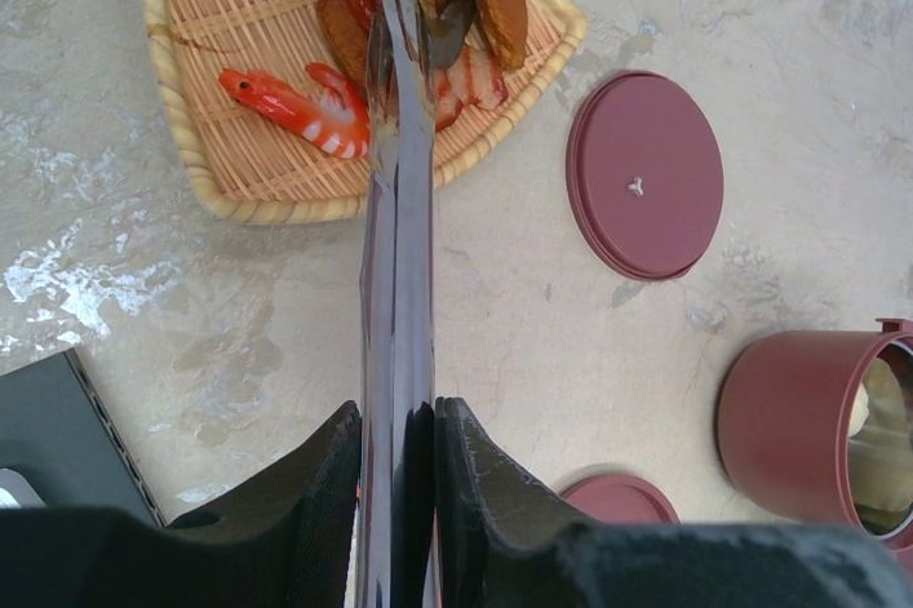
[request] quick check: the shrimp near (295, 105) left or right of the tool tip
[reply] left
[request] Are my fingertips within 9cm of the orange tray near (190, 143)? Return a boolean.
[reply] false
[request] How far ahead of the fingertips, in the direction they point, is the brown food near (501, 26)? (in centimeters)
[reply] 22.2cm
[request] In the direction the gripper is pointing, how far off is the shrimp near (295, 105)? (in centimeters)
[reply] 15.7cm
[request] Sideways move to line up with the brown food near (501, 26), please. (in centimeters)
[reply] right 4.2cm
